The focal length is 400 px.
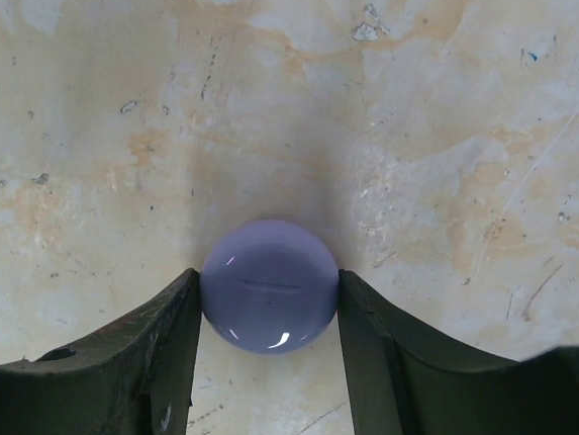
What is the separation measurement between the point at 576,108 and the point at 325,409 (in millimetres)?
152

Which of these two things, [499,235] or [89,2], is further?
[499,235]

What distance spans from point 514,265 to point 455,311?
0.029m

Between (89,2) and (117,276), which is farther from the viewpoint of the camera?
(117,276)

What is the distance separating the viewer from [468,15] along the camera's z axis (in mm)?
134

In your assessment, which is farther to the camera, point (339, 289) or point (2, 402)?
point (339, 289)

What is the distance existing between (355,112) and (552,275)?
4.02 inches

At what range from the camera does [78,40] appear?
133 millimetres

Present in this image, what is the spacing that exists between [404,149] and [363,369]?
0.079 metres

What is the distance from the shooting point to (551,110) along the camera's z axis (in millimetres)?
142

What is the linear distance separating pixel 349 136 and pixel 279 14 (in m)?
0.047

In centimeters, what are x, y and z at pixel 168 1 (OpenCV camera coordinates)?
(-4.0, -7.2, 13.1)

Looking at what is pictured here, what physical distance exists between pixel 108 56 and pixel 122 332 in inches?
3.81

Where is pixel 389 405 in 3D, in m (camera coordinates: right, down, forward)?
(0.021, 0.040, 0.083)

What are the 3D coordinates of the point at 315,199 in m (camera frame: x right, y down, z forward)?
(0.010, -0.007, 0.147)

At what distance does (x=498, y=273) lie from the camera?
0.156 m

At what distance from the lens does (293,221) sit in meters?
0.149

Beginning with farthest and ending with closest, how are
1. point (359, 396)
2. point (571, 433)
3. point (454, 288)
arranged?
point (454, 288) → point (359, 396) → point (571, 433)

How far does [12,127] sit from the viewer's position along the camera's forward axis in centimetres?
13.9

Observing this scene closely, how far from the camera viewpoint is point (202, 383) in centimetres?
16.4

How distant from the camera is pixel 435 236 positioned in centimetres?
15.2

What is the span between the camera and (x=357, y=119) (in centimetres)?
14.1

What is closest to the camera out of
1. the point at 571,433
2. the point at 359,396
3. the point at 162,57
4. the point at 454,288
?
the point at 571,433
